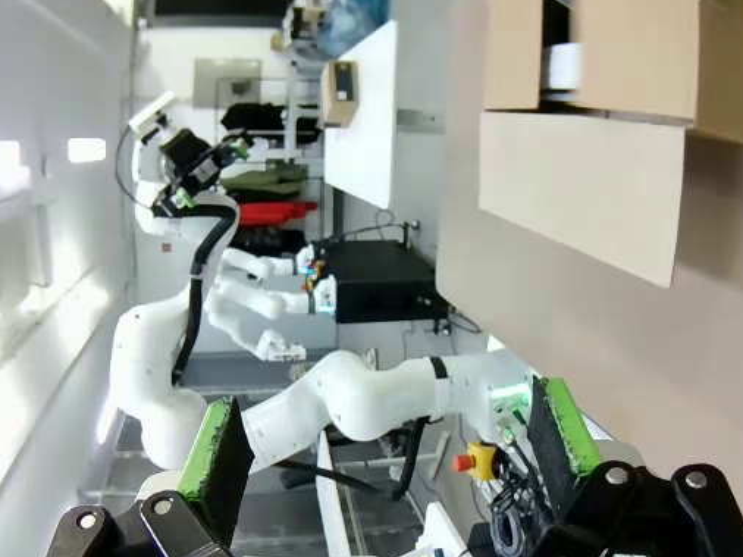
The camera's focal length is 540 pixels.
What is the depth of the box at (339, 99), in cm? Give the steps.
Actual size ≈ 26.2 cm
Edges: (339, 60), (339, 127)
Apparent size = 127 − 60 = 67 px
Depth = focal length × actual size ÷ apparent size = 540 × 26.2 ÷ 67 = 211.2 cm
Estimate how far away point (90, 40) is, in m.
3.84
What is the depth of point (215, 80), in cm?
513.9
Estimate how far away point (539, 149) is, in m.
0.53
